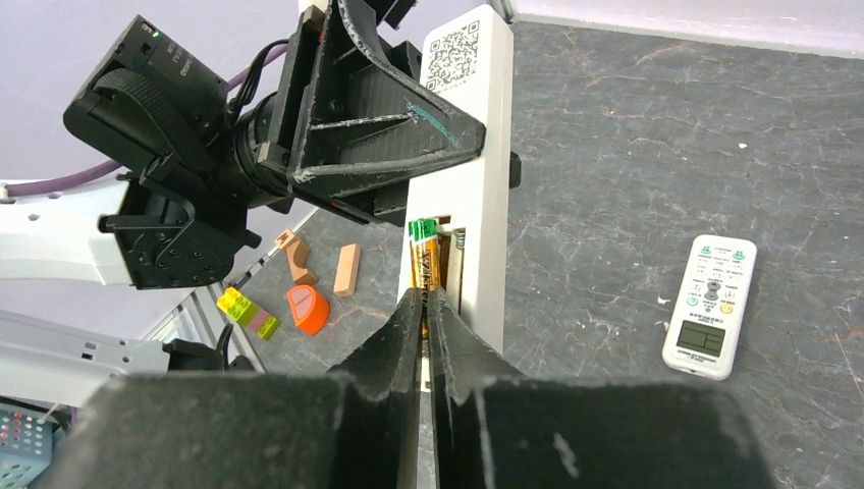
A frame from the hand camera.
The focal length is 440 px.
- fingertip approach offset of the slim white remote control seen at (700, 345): 8 centimetres
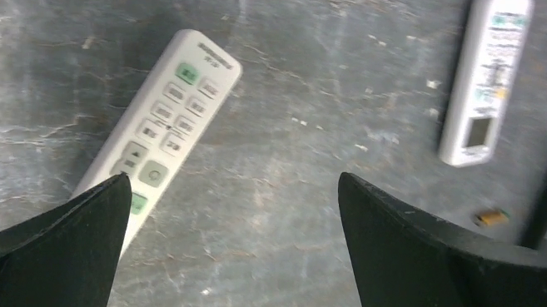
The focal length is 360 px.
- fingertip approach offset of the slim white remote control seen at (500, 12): 15 centimetres
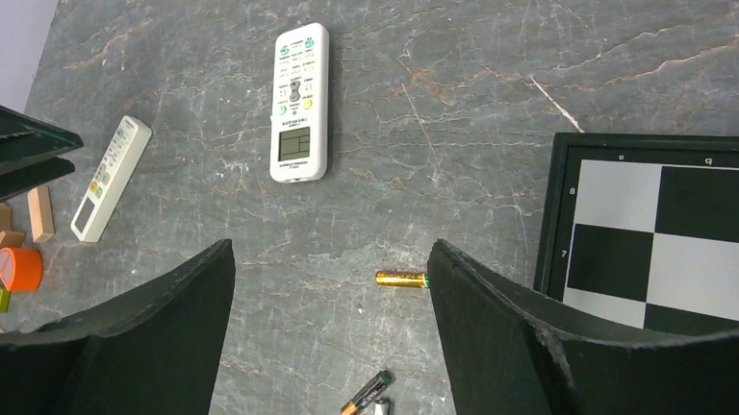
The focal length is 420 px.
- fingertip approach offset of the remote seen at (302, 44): 24 centimetres
